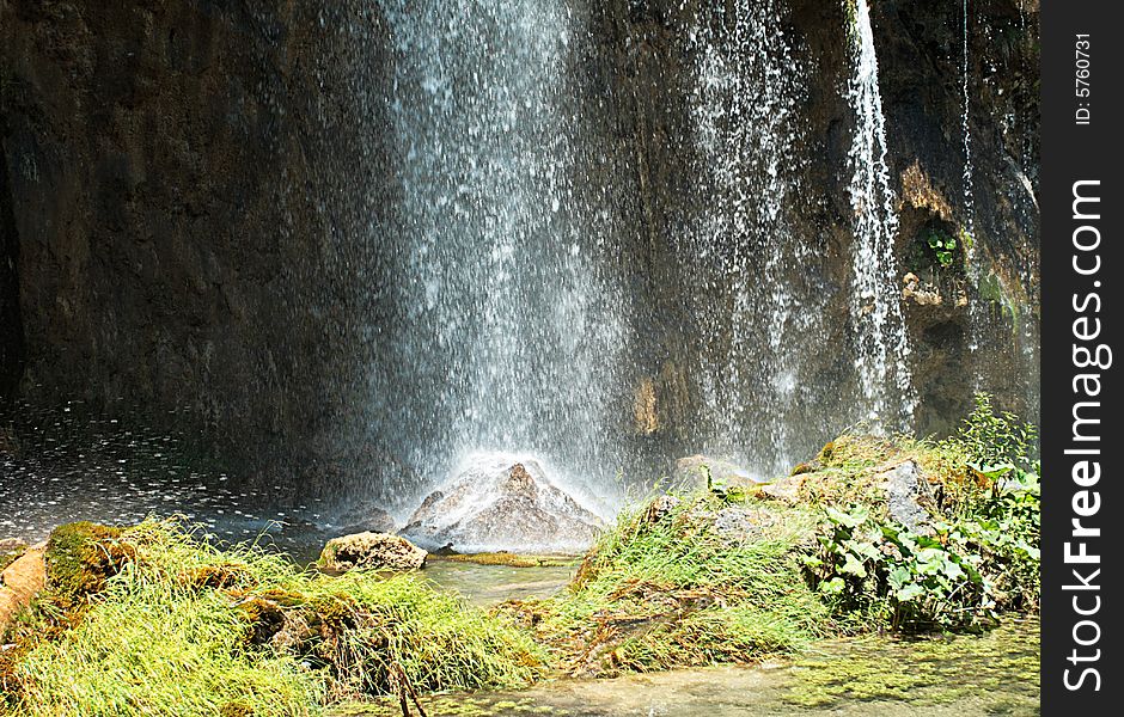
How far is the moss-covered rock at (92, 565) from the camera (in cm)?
371.3
